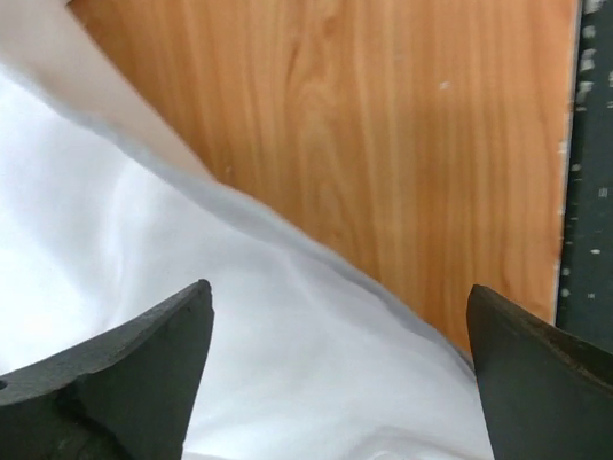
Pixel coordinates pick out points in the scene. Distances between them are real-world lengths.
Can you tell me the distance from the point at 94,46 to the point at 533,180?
0.523 ft

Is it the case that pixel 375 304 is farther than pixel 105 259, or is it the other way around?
pixel 105 259

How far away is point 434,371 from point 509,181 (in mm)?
79

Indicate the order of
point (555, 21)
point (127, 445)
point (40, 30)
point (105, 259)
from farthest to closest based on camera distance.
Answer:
1. point (105, 259)
2. point (40, 30)
3. point (555, 21)
4. point (127, 445)

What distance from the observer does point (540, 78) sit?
0.479ft

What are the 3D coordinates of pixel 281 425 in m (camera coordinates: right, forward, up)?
(-0.011, 0.224, -0.088)

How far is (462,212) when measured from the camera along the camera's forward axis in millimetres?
168

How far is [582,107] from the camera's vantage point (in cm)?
14.5

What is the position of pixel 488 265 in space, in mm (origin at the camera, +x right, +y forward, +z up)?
(65, 173, -13)

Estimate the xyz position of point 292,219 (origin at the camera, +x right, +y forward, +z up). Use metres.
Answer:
(-0.005, 0.188, 0.004)

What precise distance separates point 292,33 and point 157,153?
65mm

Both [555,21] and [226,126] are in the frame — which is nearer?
[555,21]

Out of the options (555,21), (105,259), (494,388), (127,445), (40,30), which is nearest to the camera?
(127,445)

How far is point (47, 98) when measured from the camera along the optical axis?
182 millimetres

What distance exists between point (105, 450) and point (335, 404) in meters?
0.142

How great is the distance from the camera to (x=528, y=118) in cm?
15.1

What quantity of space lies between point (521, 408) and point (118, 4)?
0.579 feet

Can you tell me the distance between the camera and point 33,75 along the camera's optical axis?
18.1 cm

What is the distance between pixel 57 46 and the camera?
0.592 feet

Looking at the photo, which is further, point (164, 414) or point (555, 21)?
point (555, 21)

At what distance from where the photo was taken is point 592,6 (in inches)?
5.32

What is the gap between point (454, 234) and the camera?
172 mm

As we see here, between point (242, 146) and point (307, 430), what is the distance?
0.129 m
